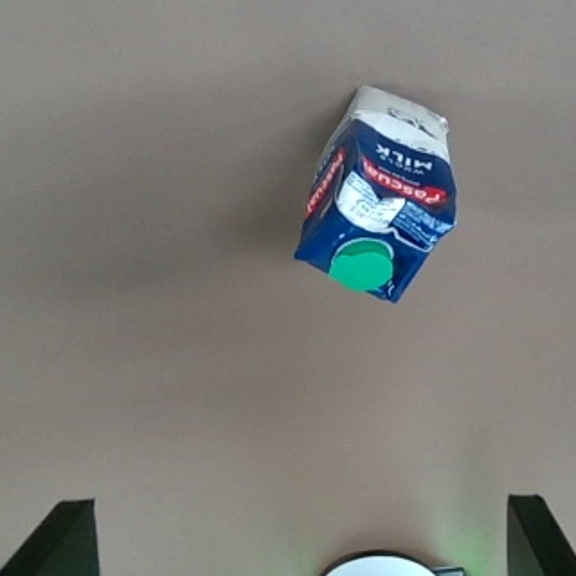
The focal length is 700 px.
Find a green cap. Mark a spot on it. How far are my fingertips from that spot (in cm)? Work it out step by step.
Where the fingertips would meet: at (302, 508), depth ≈ 16.4 cm
Green cap: at (362, 261), depth ≈ 37.2 cm
Ahead = object depth - fingertip depth = 37.2 - 16.4 = 20.8 cm
Right of the fingertips ≈ 1.9 cm
Down from the fingertips ≈ -5.6 cm
Total distance = √(ahead² + right² + down²) = √(20.8² + 1.9² + (-5.6)²) = 21.6 cm
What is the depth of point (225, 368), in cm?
63.0
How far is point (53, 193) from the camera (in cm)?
56.7
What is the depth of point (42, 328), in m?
0.61
